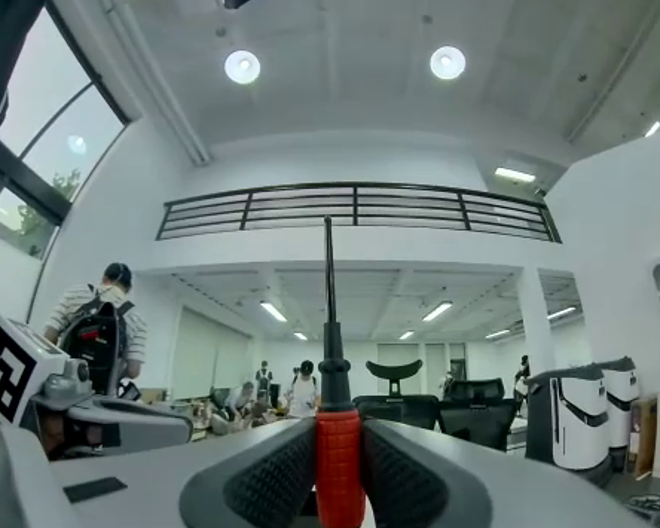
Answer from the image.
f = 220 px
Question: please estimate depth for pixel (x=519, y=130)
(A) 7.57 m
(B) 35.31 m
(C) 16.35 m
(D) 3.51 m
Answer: D

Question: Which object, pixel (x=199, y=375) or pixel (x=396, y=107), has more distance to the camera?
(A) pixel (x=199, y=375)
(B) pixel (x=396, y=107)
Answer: A

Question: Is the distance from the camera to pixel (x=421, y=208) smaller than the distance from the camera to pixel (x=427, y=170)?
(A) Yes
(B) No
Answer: A

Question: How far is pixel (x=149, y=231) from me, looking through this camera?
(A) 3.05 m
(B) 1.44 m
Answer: A

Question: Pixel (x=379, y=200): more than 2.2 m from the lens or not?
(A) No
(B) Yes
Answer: B

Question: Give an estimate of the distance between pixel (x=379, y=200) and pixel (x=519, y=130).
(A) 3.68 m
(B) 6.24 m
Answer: A

